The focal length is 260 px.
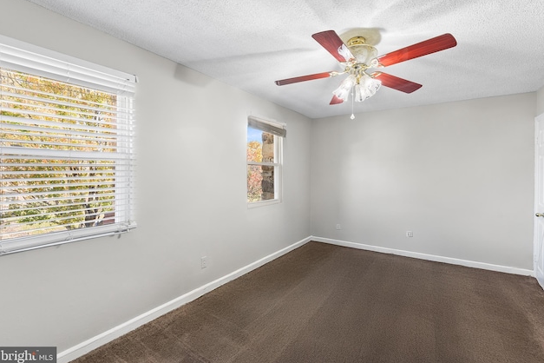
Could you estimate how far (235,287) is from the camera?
310 cm

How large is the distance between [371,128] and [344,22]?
9.49 ft

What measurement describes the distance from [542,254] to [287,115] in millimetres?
3797

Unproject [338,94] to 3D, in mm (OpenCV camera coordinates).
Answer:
(569, -741, 2205)

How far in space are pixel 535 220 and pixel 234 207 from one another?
3.88 meters

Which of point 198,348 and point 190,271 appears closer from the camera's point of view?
point 198,348

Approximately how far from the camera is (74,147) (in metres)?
1.97

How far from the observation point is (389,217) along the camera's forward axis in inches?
171

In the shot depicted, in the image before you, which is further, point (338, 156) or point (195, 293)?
point (338, 156)

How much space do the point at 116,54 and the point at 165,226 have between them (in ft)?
5.04

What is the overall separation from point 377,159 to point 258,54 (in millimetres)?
2921

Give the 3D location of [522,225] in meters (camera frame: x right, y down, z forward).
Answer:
(3.34, 0.58, 3.44)

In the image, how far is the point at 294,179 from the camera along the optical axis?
4.60 metres

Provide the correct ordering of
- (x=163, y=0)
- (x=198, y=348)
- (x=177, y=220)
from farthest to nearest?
(x=177, y=220) > (x=198, y=348) > (x=163, y=0)

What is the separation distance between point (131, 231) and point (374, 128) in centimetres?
391

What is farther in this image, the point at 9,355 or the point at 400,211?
the point at 400,211

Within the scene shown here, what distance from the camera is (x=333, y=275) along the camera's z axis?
11.3ft

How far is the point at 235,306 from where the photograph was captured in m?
2.64

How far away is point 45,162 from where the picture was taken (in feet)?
5.88

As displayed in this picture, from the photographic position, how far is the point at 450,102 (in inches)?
150

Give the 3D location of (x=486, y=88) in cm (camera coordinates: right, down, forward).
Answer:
(266, -116, 321)

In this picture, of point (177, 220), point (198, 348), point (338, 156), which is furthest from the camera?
point (338, 156)

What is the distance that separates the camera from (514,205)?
3476mm
